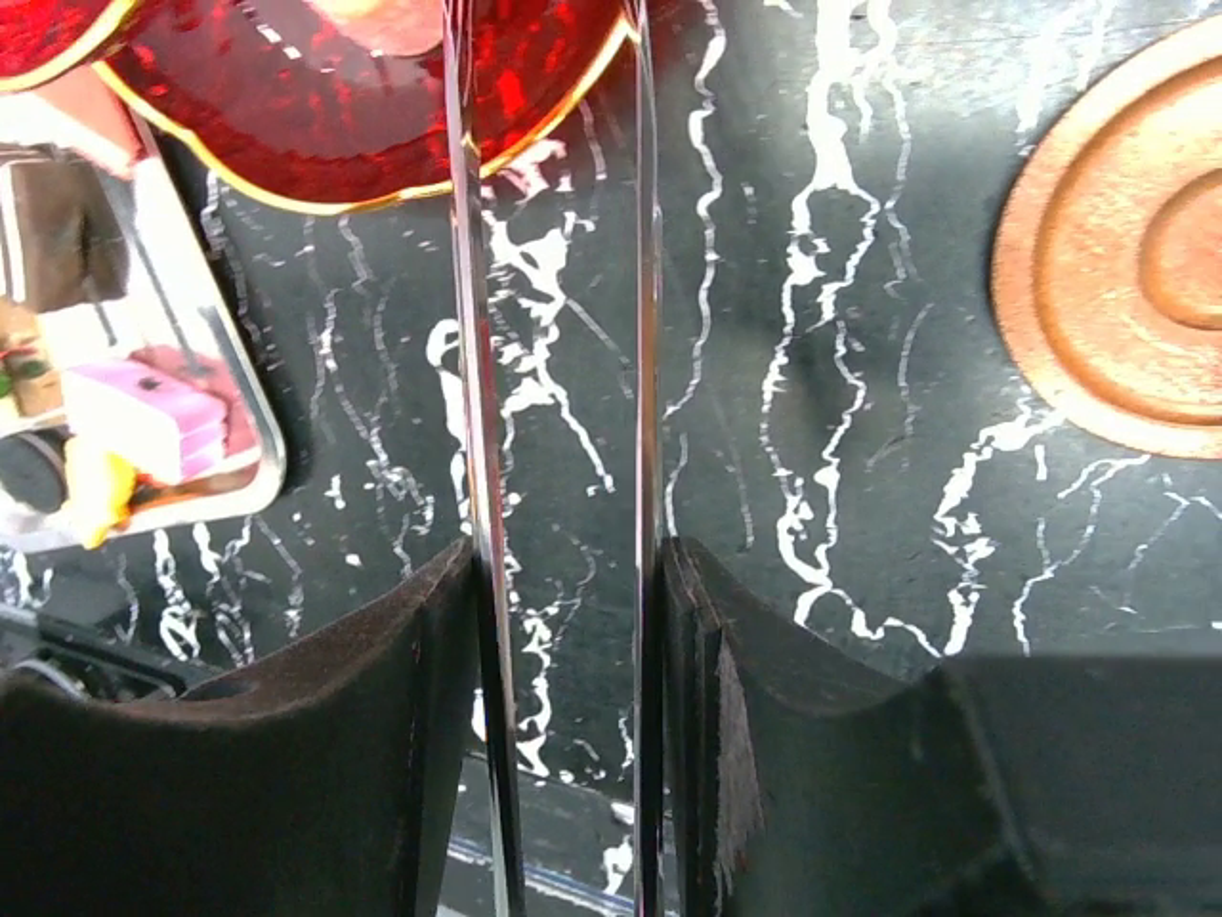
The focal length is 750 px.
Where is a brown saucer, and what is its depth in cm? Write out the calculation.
Pixel: (1110, 237)
Edges: (1107, 77), (1107, 436)
Size in pixels = 436 - 77 = 359 px
Physical size ≈ 9.2 cm
Depth = focal length * physical size / size in pixels = 750 * 9.2 / 359 = 19.2 cm
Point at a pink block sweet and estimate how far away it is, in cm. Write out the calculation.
Pixel: (163, 425)
Edges: (61, 376), (222, 456)
Size in pixels = sqrt((222 - 61)^2 + (456 - 376)^2) = 180 px
Physical size ≈ 7.6 cm
Depth = focal length * physical size / size in pixels = 750 * 7.6 / 180 = 31.7 cm
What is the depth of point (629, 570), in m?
0.30
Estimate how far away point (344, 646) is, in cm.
8.8
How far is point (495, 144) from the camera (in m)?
0.24
